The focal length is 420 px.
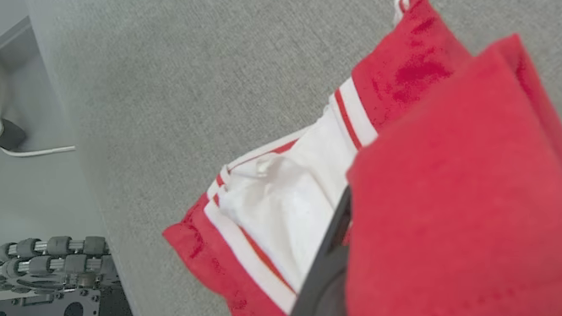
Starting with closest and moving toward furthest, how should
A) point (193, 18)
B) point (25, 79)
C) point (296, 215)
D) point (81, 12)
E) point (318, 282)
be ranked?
point (318, 282) → point (296, 215) → point (193, 18) → point (81, 12) → point (25, 79)

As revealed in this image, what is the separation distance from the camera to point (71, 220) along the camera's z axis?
0.800 m

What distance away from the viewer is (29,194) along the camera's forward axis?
849 millimetres

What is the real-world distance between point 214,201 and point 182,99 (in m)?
0.082

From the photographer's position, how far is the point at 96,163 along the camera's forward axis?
11.66 inches

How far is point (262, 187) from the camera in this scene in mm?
202

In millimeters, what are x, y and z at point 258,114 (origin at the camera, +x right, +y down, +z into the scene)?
(-12, -24, 238)

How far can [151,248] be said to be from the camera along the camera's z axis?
24.7 centimetres

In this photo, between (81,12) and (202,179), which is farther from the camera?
(81,12)

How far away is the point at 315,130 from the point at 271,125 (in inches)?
1.54

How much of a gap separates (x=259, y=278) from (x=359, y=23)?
0.478 ft

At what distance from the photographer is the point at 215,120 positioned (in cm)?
25.1

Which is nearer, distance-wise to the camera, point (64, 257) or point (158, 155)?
point (158, 155)

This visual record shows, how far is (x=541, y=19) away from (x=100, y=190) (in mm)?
275

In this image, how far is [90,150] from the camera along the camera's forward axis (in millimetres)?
304

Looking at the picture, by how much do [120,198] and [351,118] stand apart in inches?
6.33

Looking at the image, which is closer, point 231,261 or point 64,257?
point 231,261

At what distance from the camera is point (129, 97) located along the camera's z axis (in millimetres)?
297

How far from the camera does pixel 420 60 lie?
0.526 feet

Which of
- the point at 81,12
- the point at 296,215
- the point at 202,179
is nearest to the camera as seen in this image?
the point at 296,215

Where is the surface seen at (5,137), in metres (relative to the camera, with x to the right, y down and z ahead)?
(-0.509, -0.038, 0.890)

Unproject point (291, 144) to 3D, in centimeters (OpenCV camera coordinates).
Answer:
(0.5, -0.7, 21.1)

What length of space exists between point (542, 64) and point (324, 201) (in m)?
0.122
